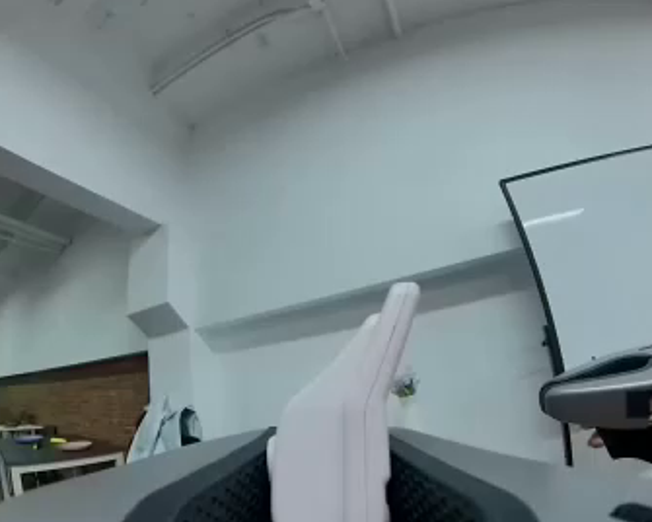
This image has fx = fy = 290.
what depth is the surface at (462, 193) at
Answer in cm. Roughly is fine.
124 cm.
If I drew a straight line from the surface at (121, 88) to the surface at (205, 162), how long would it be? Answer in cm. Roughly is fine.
79 cm.
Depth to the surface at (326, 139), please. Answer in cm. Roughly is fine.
162 cm.
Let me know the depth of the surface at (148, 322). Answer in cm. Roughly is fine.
163 cm.
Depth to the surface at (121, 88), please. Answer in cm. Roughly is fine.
159 cm.
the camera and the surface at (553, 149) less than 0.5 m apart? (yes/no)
No.
